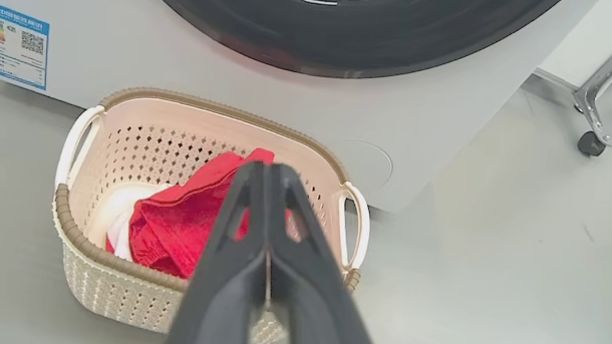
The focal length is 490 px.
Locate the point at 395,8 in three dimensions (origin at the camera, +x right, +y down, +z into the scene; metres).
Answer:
(0.084, -0.150, 0.446)

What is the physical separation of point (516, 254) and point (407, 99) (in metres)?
0.421

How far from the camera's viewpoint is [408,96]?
1.834 feet

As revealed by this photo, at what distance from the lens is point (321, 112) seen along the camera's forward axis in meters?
0.581

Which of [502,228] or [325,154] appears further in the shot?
[502,228]

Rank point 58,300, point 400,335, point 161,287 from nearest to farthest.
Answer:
point 161,287
point 58,300
point 400,335

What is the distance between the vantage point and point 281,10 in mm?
449

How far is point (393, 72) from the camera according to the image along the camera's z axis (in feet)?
1.601

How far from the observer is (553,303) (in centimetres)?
80.0

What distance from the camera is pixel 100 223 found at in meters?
0.525

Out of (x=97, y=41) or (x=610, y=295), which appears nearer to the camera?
(x=97, y=41)

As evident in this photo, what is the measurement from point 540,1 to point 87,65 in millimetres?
475

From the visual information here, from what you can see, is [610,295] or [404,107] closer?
[404,107]

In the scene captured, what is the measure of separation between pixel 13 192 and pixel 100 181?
0.314ft

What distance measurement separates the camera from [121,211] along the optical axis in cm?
52.7

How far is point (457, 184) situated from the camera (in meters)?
0.895

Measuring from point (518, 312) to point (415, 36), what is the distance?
491mm

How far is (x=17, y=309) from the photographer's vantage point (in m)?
0.455

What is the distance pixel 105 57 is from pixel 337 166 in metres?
0.292

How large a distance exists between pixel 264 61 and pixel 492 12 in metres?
0.220

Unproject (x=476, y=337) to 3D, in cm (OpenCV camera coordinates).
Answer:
(22.8, 22.2, 68.5)

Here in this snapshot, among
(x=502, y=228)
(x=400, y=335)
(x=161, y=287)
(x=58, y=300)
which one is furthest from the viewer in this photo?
(x=502, y=228)

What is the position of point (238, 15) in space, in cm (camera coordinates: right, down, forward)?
(-6.3, -14.7, 45.0)
